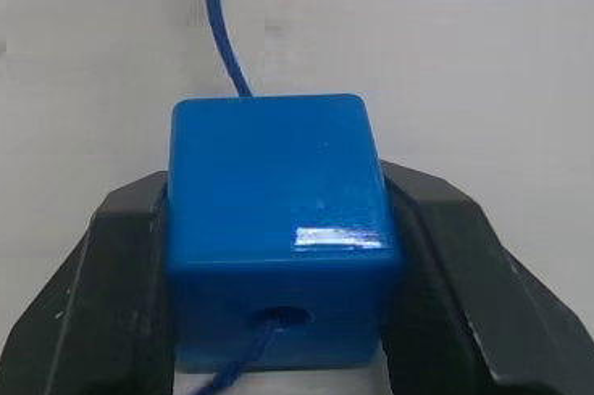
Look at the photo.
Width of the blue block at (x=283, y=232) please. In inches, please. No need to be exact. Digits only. 1
